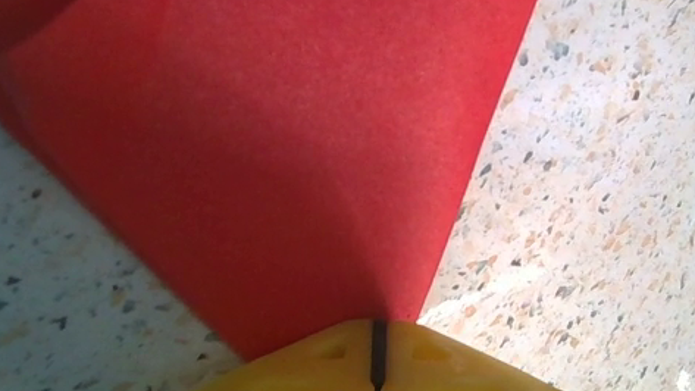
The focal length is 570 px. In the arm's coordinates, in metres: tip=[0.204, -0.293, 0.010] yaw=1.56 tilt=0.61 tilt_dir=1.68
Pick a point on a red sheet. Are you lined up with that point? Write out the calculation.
Red sheet: pixel (265, 97)
Spot straight below the gripper: (375, 347)
Offset right in the image ≈ -0.017 m
Offset up in the image ≈ 0.047 m
Image right, in the arm's axes = (cos(yaw), sin(yaw)) = (cos(1.56), sin(1.56)) = (0.011, 1.000)
Image up, in the arm's axes = (-sin(yaw), cos(yaw)) = (-1.000, 0.011)
Move = offset right × image right + offset up × image up = -0.017 × (0.011, 1.000) + 0.047 × (-1.000, 0.011) = (-0.047, -0.016) m
New position = tip + move = (0.204, -0.293) + (-0.047, -0.016) = (0.157, -0.309) m
Length of the move = √((-0.047)² + (-0.016)²) = 0.050 m
Lined up (within 0.02 m)? 0.050 ≥ 0.02, so no
